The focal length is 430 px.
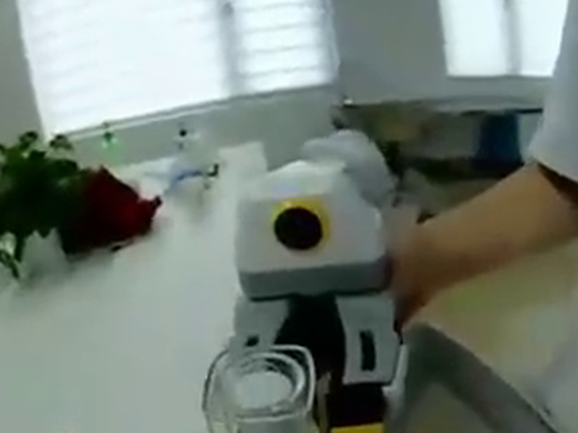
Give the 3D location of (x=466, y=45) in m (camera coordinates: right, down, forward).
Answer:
(1.138, -1.096, 2.408)

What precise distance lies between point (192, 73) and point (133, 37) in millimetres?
415

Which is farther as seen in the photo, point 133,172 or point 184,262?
point 133,172

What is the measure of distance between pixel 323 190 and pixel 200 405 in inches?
16.72

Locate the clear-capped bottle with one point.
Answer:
(264, 421)

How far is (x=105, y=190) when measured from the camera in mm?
1056

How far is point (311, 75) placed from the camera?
2.448m

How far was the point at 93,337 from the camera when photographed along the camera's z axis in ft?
2.220

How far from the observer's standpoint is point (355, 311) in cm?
21.1

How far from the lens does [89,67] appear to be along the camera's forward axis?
7.314 ft

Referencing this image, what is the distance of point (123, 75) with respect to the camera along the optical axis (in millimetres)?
2287

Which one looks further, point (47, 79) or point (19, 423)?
point (47, 79)

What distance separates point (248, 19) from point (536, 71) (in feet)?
6.480

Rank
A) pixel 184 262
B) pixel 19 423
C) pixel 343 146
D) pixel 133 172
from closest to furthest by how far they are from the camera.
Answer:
pixel 343 146
pixel 19 423
pixel 184 262
pixel 133 172

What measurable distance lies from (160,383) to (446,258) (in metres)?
0.439

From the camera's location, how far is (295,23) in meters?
2.323

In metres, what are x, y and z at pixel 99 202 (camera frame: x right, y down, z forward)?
(-0.493, -0.043, 1.043)

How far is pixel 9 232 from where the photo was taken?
867mm
